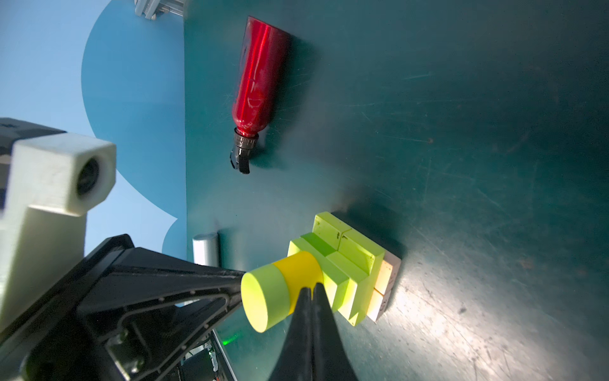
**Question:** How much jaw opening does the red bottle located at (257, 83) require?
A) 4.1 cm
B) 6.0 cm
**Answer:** A

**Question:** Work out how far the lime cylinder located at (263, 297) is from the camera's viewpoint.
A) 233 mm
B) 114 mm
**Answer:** B

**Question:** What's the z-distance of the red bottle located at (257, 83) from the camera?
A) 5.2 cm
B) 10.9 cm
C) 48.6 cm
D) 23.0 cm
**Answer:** D

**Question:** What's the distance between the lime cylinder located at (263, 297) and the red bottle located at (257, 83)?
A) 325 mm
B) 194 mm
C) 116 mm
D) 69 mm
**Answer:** B

